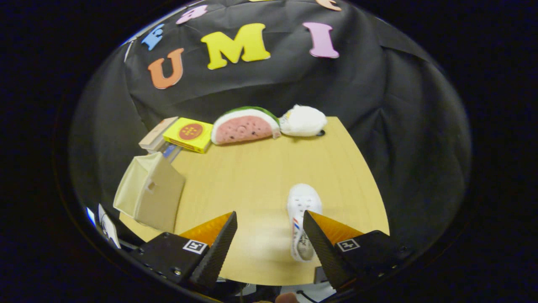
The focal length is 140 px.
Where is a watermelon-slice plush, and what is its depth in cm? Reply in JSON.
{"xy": [245, 125], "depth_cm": 50.9}
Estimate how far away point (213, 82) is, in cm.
63.4
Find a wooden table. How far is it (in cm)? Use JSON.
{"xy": [256, 168], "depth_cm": 45.5}
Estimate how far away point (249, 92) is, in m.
0.691
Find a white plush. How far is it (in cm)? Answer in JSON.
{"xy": [303, 120], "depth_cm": 48.4}
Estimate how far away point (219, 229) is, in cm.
9.7
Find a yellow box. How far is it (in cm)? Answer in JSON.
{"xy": [189, 134], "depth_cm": 55.7}
